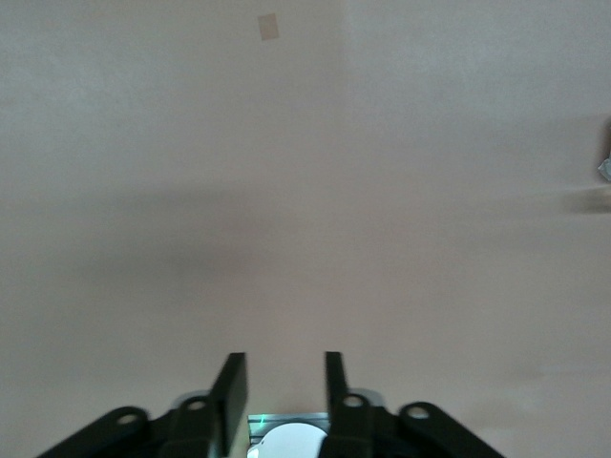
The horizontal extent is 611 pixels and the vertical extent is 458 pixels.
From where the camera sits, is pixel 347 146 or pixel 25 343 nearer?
pixel 347 146

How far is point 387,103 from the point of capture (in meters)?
0.51

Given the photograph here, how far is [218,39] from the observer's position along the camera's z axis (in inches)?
19.22

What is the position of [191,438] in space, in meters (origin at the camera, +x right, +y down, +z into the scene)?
(-0.030, 0.053, 0.094)

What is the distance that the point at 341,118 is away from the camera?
51.8cm

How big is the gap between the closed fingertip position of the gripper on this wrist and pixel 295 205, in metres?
0.41

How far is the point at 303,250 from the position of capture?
57.8 centimetres

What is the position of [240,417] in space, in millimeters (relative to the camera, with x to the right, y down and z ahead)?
(-28, 76, 151)

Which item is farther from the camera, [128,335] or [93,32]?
[128,335]

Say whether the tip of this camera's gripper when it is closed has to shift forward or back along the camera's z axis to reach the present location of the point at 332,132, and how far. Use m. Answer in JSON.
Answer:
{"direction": "forward", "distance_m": 0.359}

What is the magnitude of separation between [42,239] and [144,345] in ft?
0.77

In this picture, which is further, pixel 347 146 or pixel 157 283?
pixel 157 283

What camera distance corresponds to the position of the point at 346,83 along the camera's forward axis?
19.83 inches

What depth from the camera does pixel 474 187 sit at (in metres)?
0.55

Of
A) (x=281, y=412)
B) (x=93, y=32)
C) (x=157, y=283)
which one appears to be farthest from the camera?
(x=281, y=412)

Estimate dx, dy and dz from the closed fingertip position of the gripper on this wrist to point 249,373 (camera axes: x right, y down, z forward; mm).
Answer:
(-93, 184, 483)

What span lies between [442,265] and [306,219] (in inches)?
8.94

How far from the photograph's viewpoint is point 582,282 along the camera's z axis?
1.944ft

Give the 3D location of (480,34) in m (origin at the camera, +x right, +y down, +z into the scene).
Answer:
(0.228, -0.263, 0.485)

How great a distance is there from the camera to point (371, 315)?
0.61 metres

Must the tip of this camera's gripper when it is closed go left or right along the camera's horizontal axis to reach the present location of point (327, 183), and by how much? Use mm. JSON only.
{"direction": "right", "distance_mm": 39}

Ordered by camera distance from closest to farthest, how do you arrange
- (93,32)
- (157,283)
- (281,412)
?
(93,32) → (157,283) → (281,412)

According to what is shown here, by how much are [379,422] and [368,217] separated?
1.510 ft

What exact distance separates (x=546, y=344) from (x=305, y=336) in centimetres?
41.4

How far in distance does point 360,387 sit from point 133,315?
0.41 metres

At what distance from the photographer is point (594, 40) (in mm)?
487

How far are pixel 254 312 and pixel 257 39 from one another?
1.337 feet
